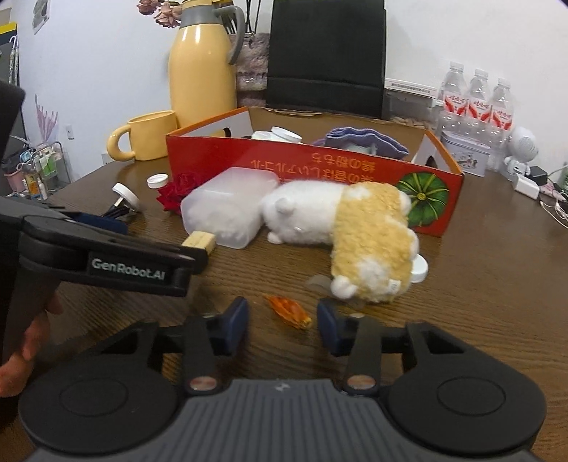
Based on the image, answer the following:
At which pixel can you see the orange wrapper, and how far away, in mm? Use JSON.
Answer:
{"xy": [289, 310], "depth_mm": 160}

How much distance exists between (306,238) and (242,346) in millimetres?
100

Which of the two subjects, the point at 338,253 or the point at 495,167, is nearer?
the point at 338,253

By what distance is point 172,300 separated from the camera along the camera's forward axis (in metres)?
0.175

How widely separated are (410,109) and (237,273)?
46.2cm

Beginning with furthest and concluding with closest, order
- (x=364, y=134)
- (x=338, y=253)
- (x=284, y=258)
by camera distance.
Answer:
(x=364, y=134) > (x=284, y=258) > (x=338, y=253)

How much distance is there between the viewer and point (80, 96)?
3.116 ft

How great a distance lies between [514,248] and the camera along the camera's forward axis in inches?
9.17

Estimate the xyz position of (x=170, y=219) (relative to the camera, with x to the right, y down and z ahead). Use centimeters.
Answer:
(-11.9, -1.3, 26.5)

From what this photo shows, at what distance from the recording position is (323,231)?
202mm

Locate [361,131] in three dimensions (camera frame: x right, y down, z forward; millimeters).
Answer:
(78, -99, 250)

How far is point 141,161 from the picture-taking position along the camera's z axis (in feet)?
1.430

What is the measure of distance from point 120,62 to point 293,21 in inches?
30.65

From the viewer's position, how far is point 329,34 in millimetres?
440

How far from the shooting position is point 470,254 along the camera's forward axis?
0.735 ft

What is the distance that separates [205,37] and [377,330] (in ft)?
1.760

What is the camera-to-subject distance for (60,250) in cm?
7.8

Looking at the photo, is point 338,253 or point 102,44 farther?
point 102,44
